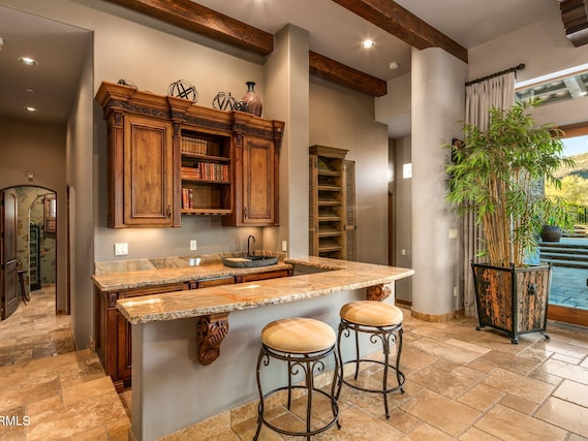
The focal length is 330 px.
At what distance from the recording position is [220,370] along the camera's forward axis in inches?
83.4

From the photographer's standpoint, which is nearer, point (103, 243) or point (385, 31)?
point (103, 243)

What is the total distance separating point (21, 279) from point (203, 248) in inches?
228

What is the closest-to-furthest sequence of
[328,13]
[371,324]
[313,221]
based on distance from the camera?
[371,324] < [328,13] < [313,221]

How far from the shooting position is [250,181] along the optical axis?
155 inches

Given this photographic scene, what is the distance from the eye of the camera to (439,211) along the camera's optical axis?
179 inches

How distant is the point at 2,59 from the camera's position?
12.5 ft

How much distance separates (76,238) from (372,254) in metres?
4.55

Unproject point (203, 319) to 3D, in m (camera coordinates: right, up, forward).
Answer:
(-0.53, -0.58, 1.93)

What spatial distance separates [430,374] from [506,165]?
8.40 feet

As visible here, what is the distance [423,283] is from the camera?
455cm

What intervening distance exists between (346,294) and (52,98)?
5.16m

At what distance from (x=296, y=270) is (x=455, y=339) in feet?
6.52

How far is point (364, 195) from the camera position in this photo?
5843 millimetres

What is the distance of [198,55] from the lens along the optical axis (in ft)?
12.9

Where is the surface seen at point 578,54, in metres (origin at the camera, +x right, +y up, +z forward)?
(3.32, 1.95, 3.99)

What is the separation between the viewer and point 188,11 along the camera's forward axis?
3.60 meters

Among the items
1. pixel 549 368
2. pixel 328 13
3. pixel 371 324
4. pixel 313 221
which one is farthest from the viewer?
pixel 313 221

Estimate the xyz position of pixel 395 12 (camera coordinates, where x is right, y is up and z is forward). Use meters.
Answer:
(1.14, 2.33, 3.78)

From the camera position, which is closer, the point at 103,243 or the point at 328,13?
the point at 103,243

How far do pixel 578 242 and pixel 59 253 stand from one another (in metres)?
8.17

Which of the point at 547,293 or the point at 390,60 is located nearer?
the point at 547,293

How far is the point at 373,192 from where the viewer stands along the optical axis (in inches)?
236
